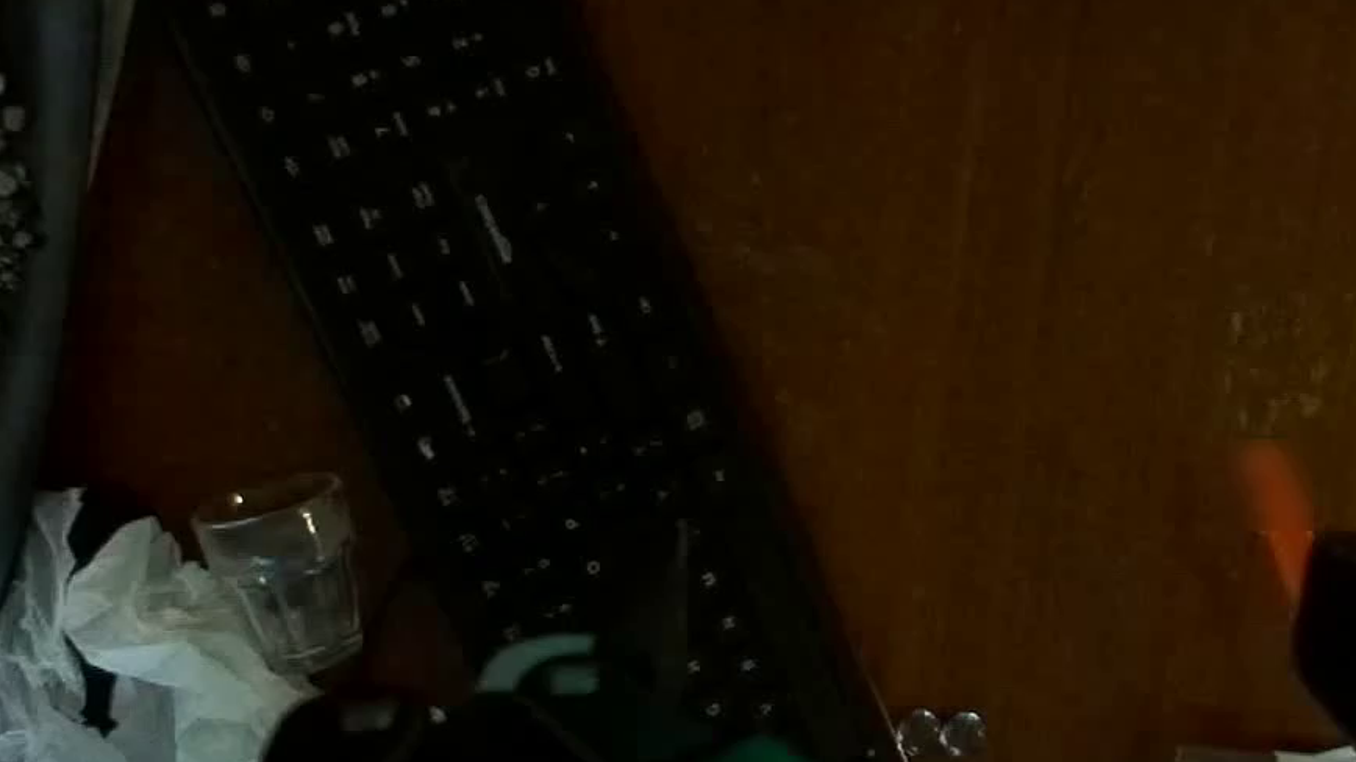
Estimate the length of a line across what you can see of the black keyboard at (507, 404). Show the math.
Real size ≈ 13.3 cm
Endpoints: (376, 462), (704, 319)
Size in the image = √((704 − 376)² + (462 − 319)²) = 358 px
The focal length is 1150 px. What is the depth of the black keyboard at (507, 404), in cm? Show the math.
Distance from the camera = focal length × real size / size in the image = 1150 × 13.3 / 358 = 42.7 cm
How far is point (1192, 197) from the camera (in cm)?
48.1
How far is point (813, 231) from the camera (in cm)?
46.0
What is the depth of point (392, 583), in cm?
44.0
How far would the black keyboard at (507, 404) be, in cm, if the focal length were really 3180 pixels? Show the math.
Distance from the camera = focal length × real size / size in the image = 3180 × 13.3 / 358 = 118.1 cm
